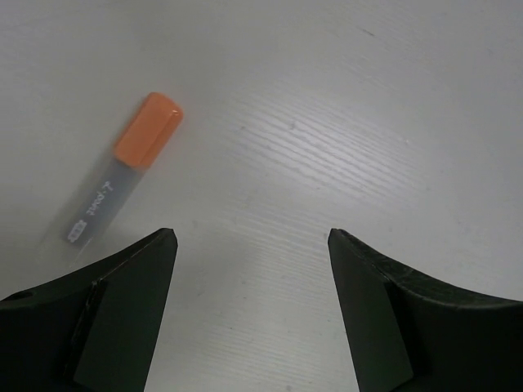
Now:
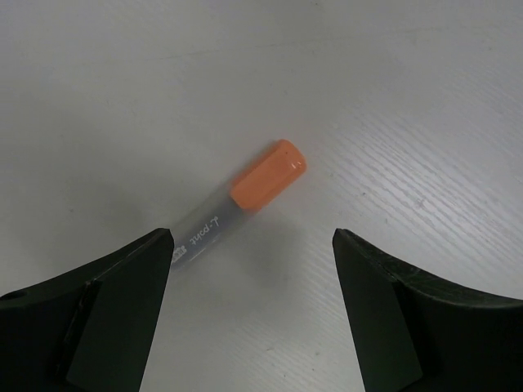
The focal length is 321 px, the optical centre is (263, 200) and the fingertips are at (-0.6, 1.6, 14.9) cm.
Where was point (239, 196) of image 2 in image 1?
[124, 155]
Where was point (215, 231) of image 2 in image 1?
[110, 196]
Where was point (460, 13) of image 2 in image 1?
out of view
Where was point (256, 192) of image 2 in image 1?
[141, 146]
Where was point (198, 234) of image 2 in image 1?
[94, 204]
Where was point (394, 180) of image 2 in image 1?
[266, 110]
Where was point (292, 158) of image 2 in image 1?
[167, 108]
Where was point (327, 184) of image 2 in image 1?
[207, 127]
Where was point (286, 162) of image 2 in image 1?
[162, 111]
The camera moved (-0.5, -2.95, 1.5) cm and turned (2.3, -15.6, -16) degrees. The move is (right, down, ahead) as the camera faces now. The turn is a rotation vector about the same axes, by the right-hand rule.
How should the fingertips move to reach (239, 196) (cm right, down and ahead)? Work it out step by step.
In image 1: (124, 155)
Lens distortion: small
Corrected for the turn = (124, 155) rotated by (-2.3, 15.6, 16) degrees = (233, 148)
Shift in y = 148 - 196 = -48 px
Pixels from centre = 148 - 200 = -52 px
Depth = (focal length * move down - pixels from centre * move ahead) / shift = (321 * (-2.95) - (-52) * 1.5) / (-48) = (-946.95 - (-78)) / (-48) = -868.95 / (-48) = 18.1 cm
Right of the camera = (x - centre x) * depth / focal length = (239 - 263) * 18.1 / 321 = -1.4 cm
Down from the camera = (y - centre y) * depth / focal length = (196 - 200) * 18.1 / 321 = -0.2 cm
Offset = (right, down, depth) - fingertips = (-1.4, -0.2, 18.1) - (-0.6, 1.6, 14.9) = (-0.8, -1.8, 3.2) cm
Between the fingers? no
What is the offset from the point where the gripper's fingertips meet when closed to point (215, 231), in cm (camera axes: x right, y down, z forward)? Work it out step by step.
In image 1: (110, 196)
Lens distortion: small
Corrected for the turn = (110, 196) rotated by (-2.3, 15.6, 16) degrees = (211, 182)
Shift in y = 182 - 231 = -49 px
Pixels from centre = 182 - 200 = -18 px
Depth = (focal length * move down - pixels from centre * move ahead) / shift = (321 * (-2.95) - (-18) * 1.5) / (-49) = (-946.95 - (-27)) / (-49) = -919.95 / (-49) = 18.8 cm
Right of the camera = (x - centre x) * depth / focal length = (215 - 263) * 18.8 / 321 = -2.8 cm
Down from the camera = (y - centre y) * depth / focal length = (231 - 200) * 18.8 / 321 = 1.8 cm
Offset = (right, down, depth) - fingertips = (-2.8, 1.8, 18.8) - (-0.6, 1.6, 14.9) = (-2.2, 0.2, 3.9) cm
Between the fingers? no
